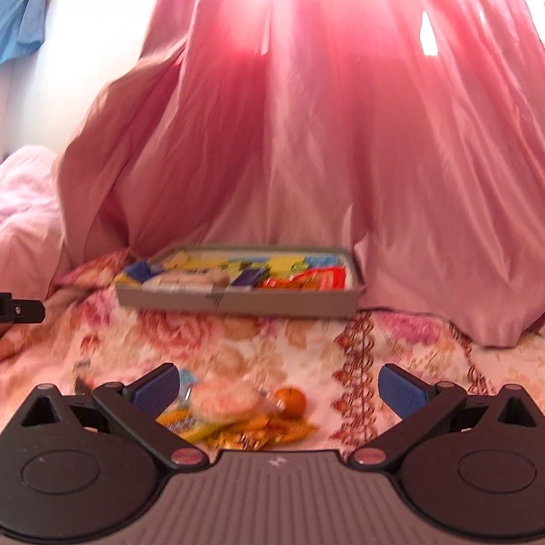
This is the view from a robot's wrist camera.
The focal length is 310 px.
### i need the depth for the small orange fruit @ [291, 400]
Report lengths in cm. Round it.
~31 centimeters

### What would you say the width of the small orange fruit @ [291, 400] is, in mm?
~31 millimeters

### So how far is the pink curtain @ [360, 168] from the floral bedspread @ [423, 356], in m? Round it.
~0.38 meters

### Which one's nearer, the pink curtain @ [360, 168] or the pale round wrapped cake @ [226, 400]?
The pale round wrapped cake

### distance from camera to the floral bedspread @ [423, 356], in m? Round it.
~0.35 meters

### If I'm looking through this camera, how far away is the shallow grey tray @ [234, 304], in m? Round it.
~0.38 meters

